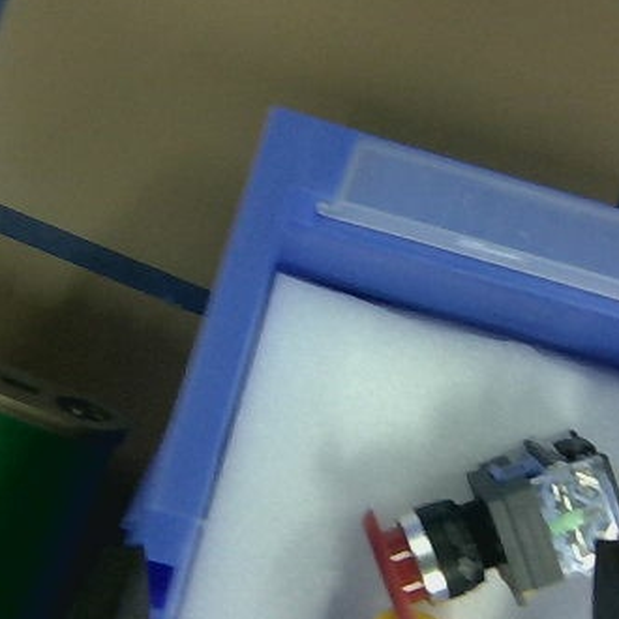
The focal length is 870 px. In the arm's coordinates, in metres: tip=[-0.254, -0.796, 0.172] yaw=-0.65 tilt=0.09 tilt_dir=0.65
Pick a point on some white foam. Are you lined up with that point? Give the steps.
White foam: pixel (370, 407)
Spot straight below the gripper: (330, 422)
Offset right in the picture ≈ 0.014 m
Offset up in the picture ≈ 0.005 m
Picture right, in the arm's axes = (cos(yaw), sin(yaw)) = (cos(-0.65), sin(-0.65)) = (0.796, -0.605)
Picture up, in the arm's axes = (-sin(yaw), cos(yaw)) = (0.605, 0.796)
Move = offset right × picture right + offset up × picture up = 0.014 × (0.796, -0.605) + 0.005 × (0.605, 0.796) = (0.014, -0.004) m
Goal = tip + move = (-0.254, -0.796) + (0.014, -0.004) = (-0.240, -0.800) m
Length of the move = √(0.014² + (-0.004)²) = 0.015 m
Lined up (within 0.02 m)? 0.015 < 0.02, so yes
